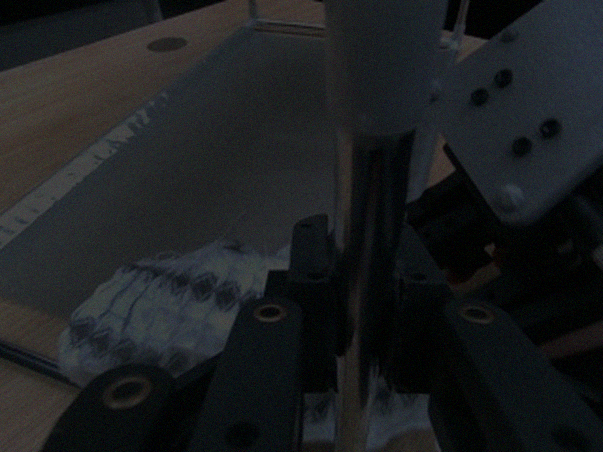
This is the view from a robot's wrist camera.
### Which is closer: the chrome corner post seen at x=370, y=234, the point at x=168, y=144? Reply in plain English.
the chrome corner post seen at x=370, y=234

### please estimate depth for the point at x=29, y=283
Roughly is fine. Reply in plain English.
Around 24 cm.

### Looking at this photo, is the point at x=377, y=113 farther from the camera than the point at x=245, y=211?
no

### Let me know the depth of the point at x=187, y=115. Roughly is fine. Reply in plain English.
Roughly 38 cm from the viewpoint.

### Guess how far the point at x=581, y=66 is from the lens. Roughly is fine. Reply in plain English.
The camera is 9 cm from the point at x=581, y=66.

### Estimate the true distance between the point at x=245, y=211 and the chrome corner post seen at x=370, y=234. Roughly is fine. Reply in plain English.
22 cm or so.

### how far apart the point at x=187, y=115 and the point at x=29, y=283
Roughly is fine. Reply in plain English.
Somewhere around 20 cm.

